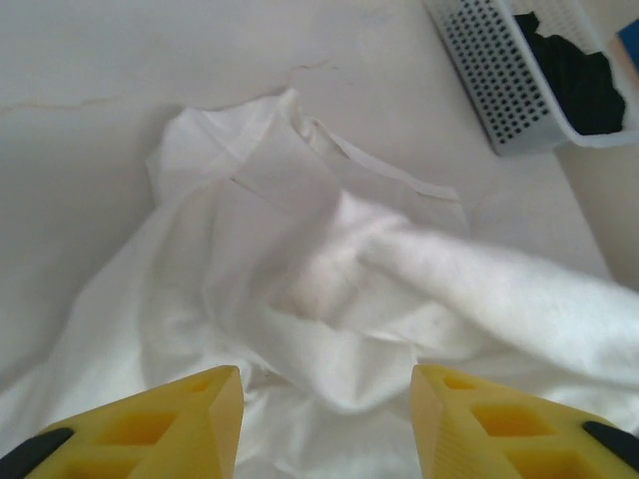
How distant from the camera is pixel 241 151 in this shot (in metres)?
0.328

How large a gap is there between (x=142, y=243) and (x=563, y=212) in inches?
22.84

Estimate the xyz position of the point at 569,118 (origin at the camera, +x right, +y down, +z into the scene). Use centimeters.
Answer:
(29.2, -14.1, 45.5)

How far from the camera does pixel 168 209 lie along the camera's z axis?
0.253 m

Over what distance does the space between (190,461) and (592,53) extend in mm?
756

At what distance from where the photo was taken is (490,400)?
0.236 ft

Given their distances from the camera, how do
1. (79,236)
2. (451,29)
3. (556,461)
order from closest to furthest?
1. (556,461)
2. (79,236)
3. (451,29)

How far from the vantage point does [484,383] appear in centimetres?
7.9

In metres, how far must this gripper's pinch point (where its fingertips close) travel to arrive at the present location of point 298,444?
0.180

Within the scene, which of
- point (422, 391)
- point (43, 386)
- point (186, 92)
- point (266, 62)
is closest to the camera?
point (422, 391)

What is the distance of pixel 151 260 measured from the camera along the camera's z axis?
0.233 m

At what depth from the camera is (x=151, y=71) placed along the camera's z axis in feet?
1.023

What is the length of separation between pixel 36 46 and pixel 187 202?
0.157m

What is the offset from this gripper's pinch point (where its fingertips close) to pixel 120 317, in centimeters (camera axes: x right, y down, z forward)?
(-11.1, 0.8, 12.1)

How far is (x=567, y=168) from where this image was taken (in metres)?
0.652

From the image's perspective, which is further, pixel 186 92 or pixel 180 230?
pixel 186 92

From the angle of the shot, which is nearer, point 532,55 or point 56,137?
point 56,137

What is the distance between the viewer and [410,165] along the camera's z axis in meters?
0.435

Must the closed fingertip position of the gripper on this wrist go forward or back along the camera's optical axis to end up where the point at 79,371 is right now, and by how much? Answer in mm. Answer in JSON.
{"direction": "forward", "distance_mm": 107}

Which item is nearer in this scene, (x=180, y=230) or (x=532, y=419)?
(x=532, y=419)

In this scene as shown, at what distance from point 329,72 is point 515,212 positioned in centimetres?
29.9

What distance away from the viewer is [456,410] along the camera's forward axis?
6.9 centimetres

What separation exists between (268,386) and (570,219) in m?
0.544

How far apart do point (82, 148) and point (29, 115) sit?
1.43 inches

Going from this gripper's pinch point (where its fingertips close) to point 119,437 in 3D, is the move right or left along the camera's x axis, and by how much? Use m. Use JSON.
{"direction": "left", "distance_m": 0.036}

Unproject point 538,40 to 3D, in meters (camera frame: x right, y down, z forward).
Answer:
(0.261, -0.237, 0.464)

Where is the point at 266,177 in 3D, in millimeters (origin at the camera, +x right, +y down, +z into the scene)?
(-45, -52, 331)
